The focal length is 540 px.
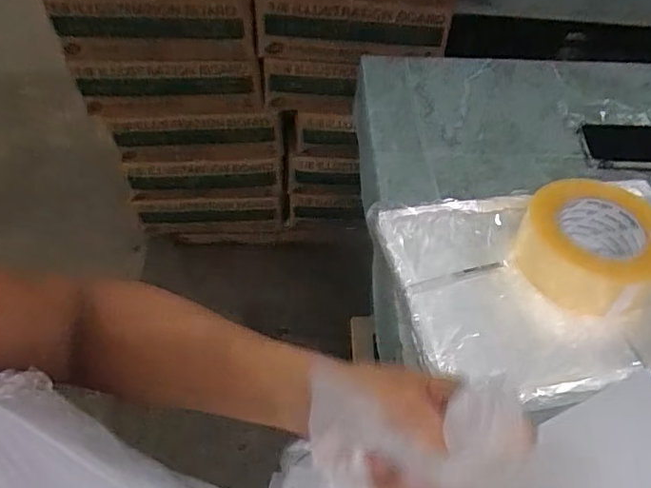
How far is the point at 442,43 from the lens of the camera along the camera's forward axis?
4.468 ft

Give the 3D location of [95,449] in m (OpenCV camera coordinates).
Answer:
(-0.110, 0.099, 0.266)

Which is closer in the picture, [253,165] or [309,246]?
[253,165]

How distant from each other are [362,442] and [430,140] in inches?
20.18

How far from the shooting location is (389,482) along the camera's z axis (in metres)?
0.26

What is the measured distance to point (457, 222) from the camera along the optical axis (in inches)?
21.99

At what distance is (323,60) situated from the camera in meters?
1.29

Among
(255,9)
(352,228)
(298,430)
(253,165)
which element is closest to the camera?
(298,430)

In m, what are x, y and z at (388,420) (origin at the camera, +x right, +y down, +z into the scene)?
(0.031, 0.086, 0.260)

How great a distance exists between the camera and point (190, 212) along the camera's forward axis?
5.364 feet

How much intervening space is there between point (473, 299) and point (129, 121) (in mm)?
1188

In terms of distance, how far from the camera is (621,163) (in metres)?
0.65

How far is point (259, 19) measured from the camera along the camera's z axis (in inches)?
50.90

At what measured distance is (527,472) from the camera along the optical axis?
0.30m

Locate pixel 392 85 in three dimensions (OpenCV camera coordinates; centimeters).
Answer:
(10.5, -24.7, 84.0)

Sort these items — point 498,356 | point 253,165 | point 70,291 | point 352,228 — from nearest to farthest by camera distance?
point 70,291 < point 498,356 < point 253,165 < point 352,228

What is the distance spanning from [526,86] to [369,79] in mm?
243

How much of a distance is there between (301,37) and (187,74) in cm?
30.4

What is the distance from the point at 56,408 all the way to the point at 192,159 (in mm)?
1301

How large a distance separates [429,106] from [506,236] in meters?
0.28

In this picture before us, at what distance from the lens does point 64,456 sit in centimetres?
24.9

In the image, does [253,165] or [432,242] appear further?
[253,165]

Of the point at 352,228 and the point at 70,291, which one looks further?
the point at 352,228
